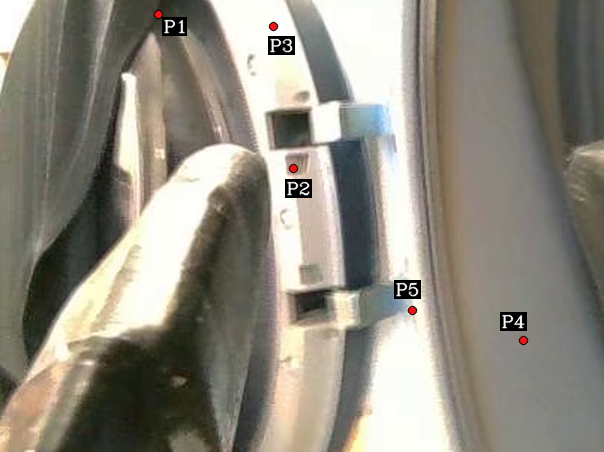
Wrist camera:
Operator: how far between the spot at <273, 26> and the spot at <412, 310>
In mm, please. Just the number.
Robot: 139
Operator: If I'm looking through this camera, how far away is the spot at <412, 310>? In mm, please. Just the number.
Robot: 253
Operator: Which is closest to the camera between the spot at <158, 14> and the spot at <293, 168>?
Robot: spot at <293, 168>
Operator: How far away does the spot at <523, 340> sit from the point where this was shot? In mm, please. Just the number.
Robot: 244
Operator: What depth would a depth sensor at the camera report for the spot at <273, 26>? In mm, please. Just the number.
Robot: 270
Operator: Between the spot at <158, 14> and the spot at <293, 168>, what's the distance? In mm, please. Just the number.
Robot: 129
